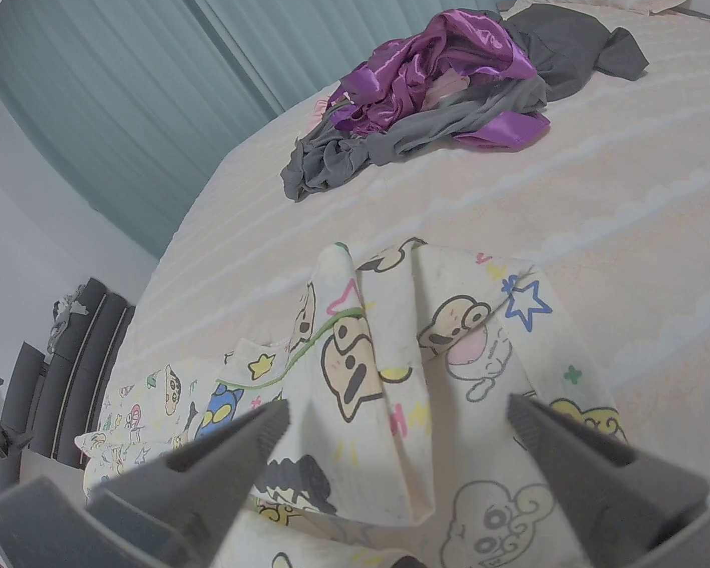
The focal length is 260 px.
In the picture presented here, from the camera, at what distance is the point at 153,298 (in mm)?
493

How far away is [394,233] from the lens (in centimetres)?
20.5

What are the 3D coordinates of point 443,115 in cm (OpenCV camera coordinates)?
(8.2, -16.4, 21.2)

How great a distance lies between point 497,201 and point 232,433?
20.3 centimetres

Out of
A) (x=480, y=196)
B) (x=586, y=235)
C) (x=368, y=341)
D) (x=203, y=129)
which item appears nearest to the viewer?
(x=368, y=341)

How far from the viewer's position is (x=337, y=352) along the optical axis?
100 mm

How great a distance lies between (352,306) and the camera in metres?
0.104

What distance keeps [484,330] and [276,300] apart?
18.0 centimetres

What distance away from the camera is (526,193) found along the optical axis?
0.157m

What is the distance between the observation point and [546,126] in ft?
0.595

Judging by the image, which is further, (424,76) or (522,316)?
(424,76)

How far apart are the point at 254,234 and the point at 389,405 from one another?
0.329m

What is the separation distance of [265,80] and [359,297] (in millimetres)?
1563

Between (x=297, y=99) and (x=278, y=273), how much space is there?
55.43 inches

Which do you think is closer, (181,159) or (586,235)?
(586,235)

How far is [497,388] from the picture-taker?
10.3 centimetres

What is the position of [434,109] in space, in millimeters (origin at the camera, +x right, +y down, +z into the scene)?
(75, -173, 217)

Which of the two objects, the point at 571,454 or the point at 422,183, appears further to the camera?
the point at 422,183

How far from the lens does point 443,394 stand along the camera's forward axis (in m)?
0.116

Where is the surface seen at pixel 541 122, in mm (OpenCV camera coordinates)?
(162, -145, 169)

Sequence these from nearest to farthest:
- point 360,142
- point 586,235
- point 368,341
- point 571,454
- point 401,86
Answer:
point 571,454
point 368,341
point 586,235
point 401,86
point 360,142

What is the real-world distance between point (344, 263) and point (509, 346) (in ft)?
0.292

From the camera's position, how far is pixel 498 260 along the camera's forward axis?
12.0cm
